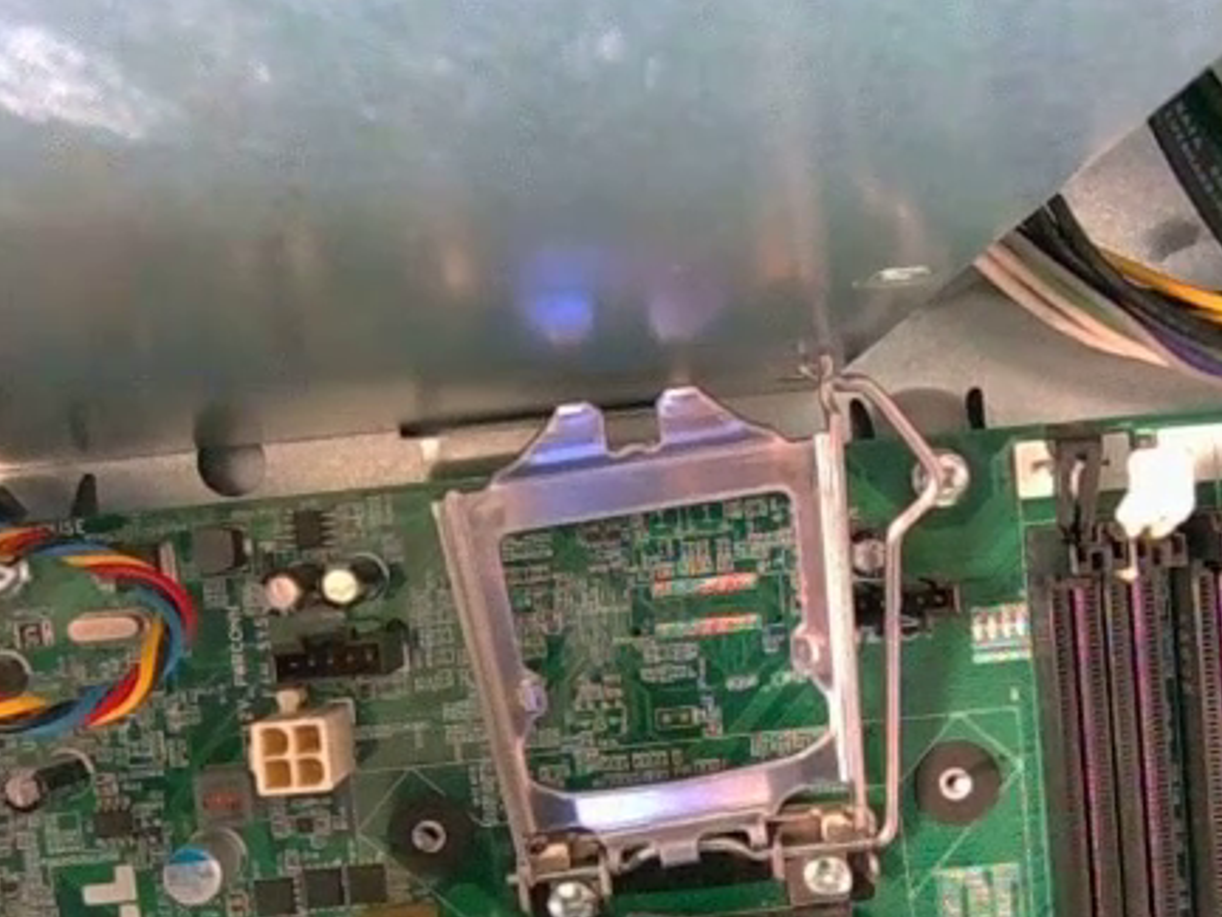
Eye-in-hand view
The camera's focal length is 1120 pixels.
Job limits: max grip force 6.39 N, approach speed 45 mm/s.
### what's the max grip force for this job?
The max grip force is 6.39 N.

### Depth estimate for the metal load plate located at (673, 622), please. (Unit: metres) Return JSON.
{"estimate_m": 0.159}

### Measure the width of the white connector located at (300, 751) from the image. (Unit: metres) Return JSON.
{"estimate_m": 0.014}

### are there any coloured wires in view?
Yes, on the left and at upper right.

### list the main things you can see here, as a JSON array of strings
["green circuit board", "metal socket frame", "bent wire lever", "memory slots", "four-hole power connector", "multicoloured wires", "large metal panel", "screws", "capacitors"]

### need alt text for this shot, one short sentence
A raised metal CPU socket frame on a green motherboard inside a computer case.

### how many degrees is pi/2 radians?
90 degrees

